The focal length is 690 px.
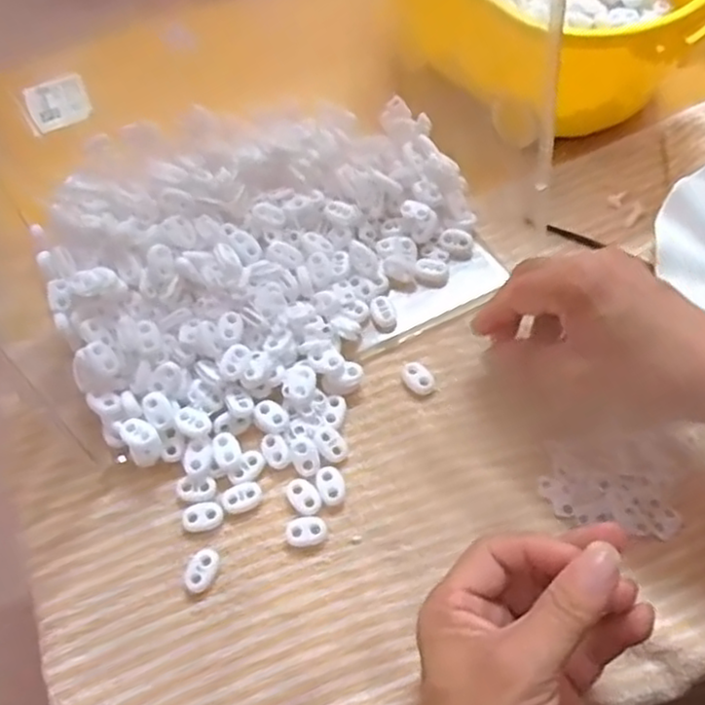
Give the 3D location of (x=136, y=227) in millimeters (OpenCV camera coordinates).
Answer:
(-130, -75, 416)

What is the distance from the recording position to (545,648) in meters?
0.263

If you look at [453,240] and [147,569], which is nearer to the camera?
[147,569]

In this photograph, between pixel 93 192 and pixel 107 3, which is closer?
pixel 93 192

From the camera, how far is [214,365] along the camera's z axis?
40.9 centimetres

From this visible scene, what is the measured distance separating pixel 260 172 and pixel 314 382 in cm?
14.6

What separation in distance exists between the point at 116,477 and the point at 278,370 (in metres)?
0.113

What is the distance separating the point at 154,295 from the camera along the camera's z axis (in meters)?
0.412

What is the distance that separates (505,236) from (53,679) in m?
0.368

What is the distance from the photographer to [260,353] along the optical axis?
40.6 cm

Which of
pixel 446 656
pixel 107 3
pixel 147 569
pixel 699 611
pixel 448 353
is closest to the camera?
pixel 446 656

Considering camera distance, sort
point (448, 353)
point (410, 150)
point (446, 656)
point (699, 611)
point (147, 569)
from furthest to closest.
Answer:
point (410, 150) → point (448, 353) → point (147, 569) → point (699, 611) → point (446, 656)

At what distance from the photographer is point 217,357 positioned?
40.6 cm

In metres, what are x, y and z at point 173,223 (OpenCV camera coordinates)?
(-0.109, -0.079, 0.421)

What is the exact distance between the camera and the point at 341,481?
15.30 inches

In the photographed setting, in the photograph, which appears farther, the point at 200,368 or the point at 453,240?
the point at 453,240

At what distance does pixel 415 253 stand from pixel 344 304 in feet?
0.196

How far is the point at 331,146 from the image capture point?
0.455 metres

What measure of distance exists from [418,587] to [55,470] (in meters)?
0.218

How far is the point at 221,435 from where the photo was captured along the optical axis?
0.398 m

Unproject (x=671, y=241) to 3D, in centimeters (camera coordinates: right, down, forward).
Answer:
(20.2, -7.0, 43.7)

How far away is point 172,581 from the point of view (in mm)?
373

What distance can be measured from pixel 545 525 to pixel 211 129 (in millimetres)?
309
